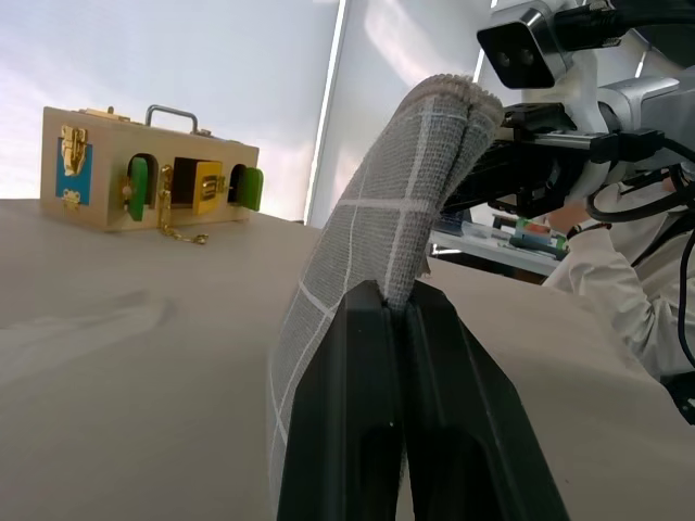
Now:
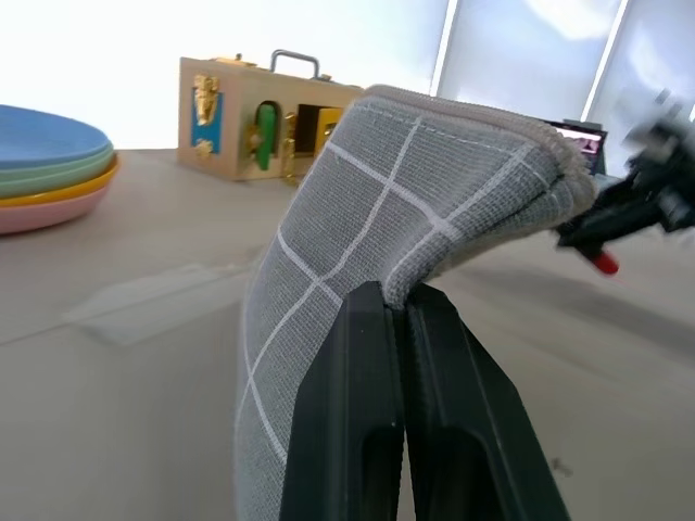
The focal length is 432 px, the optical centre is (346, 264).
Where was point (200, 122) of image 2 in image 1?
[67, 172]
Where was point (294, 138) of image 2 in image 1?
[170, 190]
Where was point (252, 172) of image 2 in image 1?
[125, 222]
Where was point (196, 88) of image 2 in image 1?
[62, 138]
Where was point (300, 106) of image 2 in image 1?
[176, 159]
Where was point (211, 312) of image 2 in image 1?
[65, 362]
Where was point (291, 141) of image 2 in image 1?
[167, 193]
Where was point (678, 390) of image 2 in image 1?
hidden
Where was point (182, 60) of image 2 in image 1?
[47, 109]
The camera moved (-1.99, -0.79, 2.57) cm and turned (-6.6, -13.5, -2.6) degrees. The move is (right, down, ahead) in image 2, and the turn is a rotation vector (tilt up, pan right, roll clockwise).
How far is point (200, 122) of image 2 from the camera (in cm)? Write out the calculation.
Same point in image 1: (67, 172)
Lens distortion: small
Corrected for the turn = (67, 172) rotated by (6.6, 13.5, 2.6) degrees = (193, 122)
Shift in x = 193 - 200 = -7 px, too small to triangulate
Depth by eye ≈ 52.1 cm
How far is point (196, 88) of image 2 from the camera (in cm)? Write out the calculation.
Same point in image 1: (62, 138)
Lens distortion: small
Corrected for the turn = (62, 138) rotated by (6.6, 13.5, 2.6) degrees = (189, 90)
Shift in x = 189 - 196 = -7 px, too small to triangulate
Depth by eye ≈ 51.4 cm
